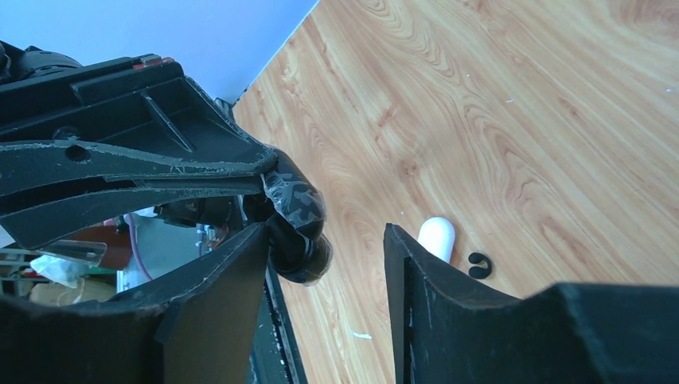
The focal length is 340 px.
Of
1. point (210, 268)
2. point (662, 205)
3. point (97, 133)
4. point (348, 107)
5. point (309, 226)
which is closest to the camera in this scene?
point (210, 268)

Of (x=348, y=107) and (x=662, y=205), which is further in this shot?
(x=348, y=107)

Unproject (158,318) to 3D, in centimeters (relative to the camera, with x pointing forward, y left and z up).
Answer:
(6.2, 3.2, -2.3)

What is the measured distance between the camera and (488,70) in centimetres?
39.8

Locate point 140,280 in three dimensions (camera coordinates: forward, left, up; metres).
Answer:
(0.879, 0.504, -0.233)

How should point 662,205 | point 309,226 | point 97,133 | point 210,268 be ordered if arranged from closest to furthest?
point 210,268 → point 309,226 → point 97,133 → point 662,205

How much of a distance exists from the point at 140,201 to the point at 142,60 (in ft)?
0.241

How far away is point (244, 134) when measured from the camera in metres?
0.158

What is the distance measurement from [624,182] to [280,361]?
0.474m

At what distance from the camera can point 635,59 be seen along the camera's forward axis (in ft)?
1.012

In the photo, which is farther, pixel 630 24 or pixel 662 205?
pixel 630 24

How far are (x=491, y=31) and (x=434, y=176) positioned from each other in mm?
185

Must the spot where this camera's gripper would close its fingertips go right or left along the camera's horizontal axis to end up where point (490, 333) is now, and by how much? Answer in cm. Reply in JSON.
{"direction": "right", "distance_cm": 2.7}

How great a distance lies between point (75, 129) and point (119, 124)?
0.018m

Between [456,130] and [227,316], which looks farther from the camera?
[456,130]

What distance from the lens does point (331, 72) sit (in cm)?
57.9

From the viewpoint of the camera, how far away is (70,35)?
0.623 metres

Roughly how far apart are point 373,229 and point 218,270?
1.215 ft

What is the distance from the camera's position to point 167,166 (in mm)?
144

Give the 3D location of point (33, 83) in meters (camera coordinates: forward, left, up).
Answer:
(0.153, 0.136, 0.048)

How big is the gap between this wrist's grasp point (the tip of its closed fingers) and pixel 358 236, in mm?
322

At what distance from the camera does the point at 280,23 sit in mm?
736

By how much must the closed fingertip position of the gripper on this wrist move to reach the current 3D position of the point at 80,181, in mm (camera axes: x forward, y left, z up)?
(6, 111, 22)

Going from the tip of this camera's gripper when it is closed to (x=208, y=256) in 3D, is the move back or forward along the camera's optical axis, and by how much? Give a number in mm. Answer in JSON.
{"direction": "back", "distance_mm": 45}

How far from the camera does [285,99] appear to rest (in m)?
0.648

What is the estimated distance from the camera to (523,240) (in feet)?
1.099
